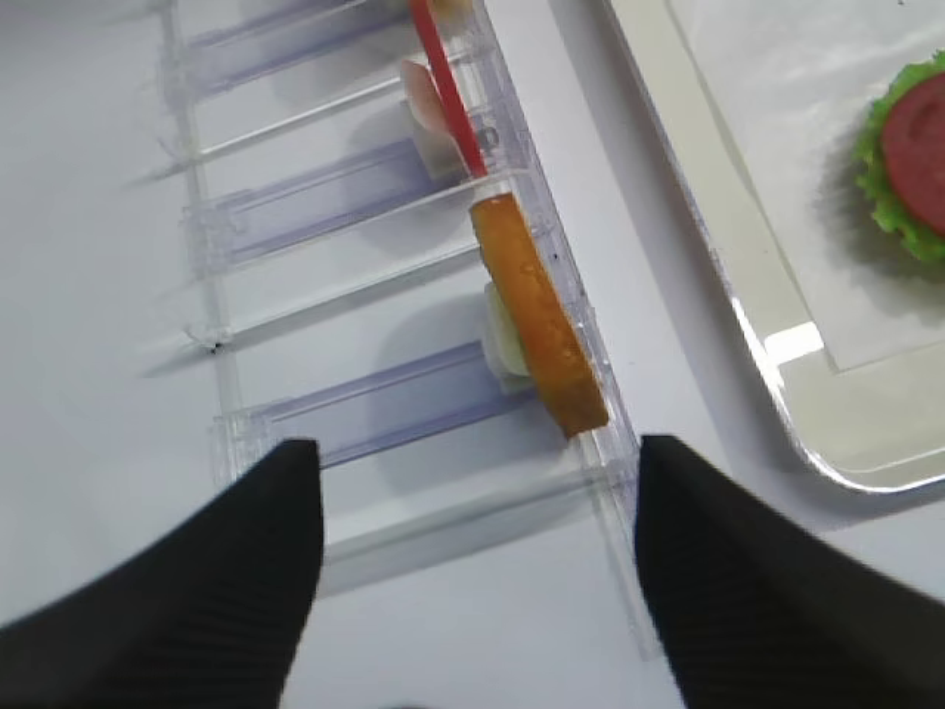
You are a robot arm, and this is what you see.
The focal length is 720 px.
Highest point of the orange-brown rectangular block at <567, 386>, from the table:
3.8 in
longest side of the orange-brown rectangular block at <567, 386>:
3.6 in
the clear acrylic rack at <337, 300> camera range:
14.0 in
